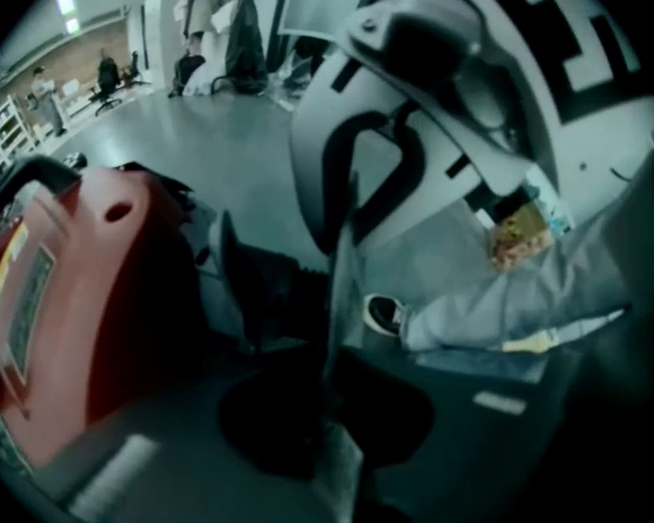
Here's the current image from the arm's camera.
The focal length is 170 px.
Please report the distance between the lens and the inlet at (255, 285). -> 4 in
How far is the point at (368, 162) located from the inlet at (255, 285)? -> 38 in
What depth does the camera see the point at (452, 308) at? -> 15 in
